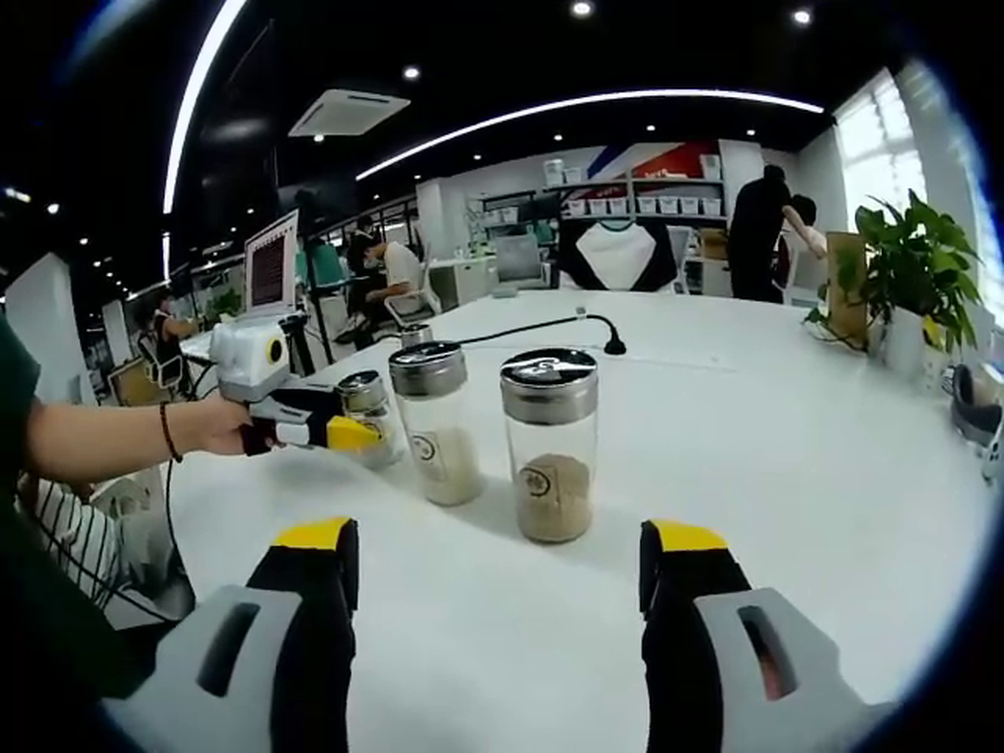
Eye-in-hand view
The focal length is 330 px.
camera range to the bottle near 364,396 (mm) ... 275
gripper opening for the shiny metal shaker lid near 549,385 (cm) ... 4.9
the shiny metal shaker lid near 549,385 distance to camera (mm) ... 156
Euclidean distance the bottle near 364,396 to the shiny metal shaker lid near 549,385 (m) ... 0.186
